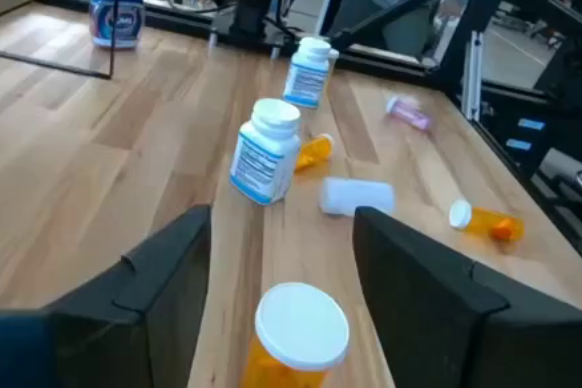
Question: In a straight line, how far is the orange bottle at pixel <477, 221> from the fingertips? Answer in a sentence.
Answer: The gap from the gripper tips to the orange bottle at pixel <477, 221> is around 366 mm.

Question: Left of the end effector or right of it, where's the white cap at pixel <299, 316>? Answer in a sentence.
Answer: In the photo, the white cap at pixel <299, 316> is found to the right of the gripper.

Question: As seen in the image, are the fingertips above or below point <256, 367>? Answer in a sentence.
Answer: In the image, the fingertips are above point <256, 367>.

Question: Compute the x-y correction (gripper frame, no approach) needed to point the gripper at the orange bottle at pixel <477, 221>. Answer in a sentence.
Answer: Aligning the claw with the orange bottle at pixel <477, 221> in gripper coordinates takes 205 mm right and 146 mm down.

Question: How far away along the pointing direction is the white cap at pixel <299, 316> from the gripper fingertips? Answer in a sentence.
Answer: Looking down the gripper's axis, the fingertips are behind the white cap at pixel <299, 316> by 70 mm.

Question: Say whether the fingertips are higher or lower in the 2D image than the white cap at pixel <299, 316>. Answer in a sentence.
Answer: The fingertips are higher in the 2D image.

